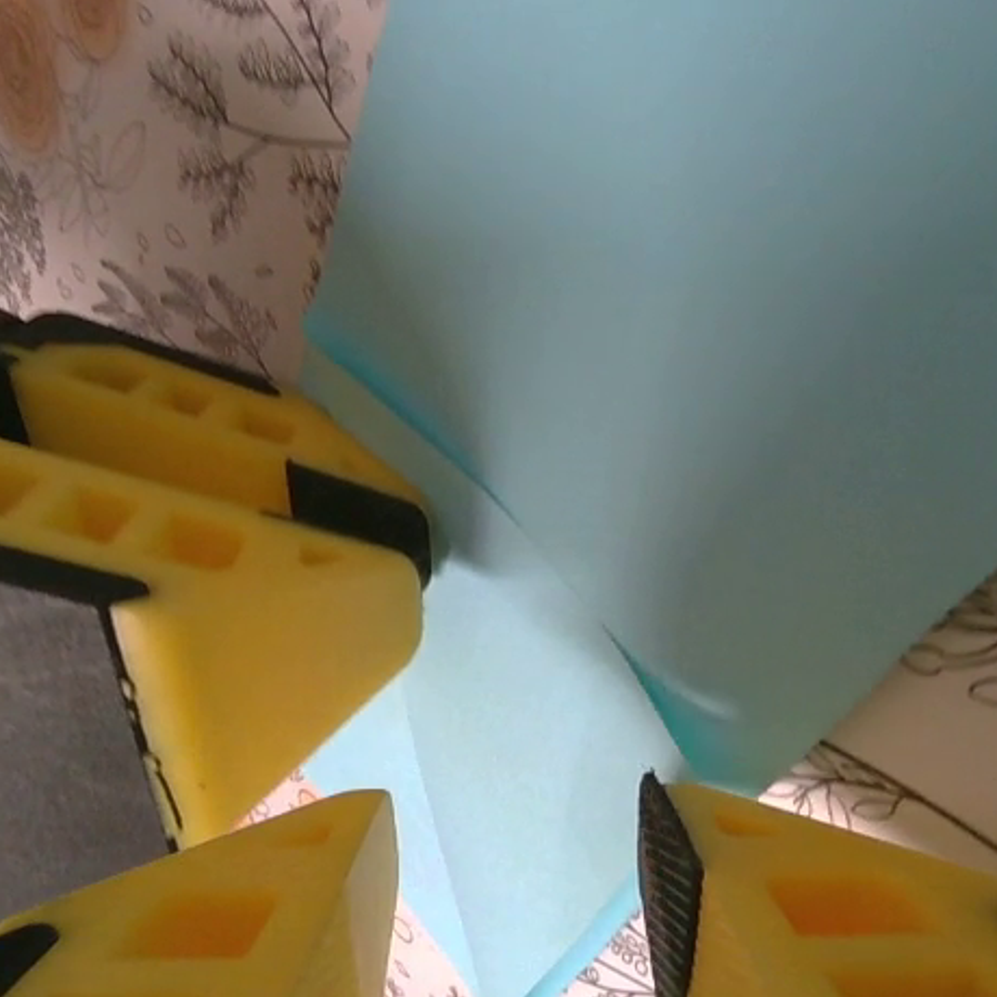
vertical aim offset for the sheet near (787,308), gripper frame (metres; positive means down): -0.053
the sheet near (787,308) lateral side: right
